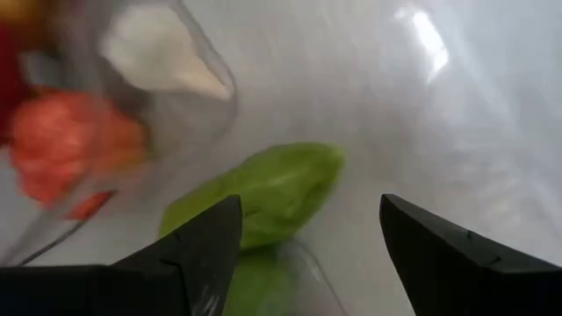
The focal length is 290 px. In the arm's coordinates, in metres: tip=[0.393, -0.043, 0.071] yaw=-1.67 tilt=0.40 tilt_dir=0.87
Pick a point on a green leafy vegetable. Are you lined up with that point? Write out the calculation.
Green leafy vegetable: pixel (284, 180)
Going straight down, the gripper lands at: (341, 174)
Gap right in the image ≈ -0.028 m
Gap up in the image ≈ 0.000 m
Image right, in the arm's axes = (cos(yaw), sin(yaw)) = (cos(-1.67), sin(-1.67)) = (-0.099, -0.995)
Image up, in the arm's axes = (-sin(yaw), cos(yaw)) = (0.995, -0.099)
Move = gap right * image right + gap up * image up = -0.028 * (-0.099, -0.995) + 0.000 * (0.995, -0.099) = (0.003, 0.028) m
Goal = tip + move = (0.393, -0.043) + (0.003, 0.028) = (0.396, -0.015) m
Length of the move = sqrt(0.003^2 + 0.028^2) = 0.028 m
Lined up (within 0.02 m)? 0.028 >= 0.02, so no
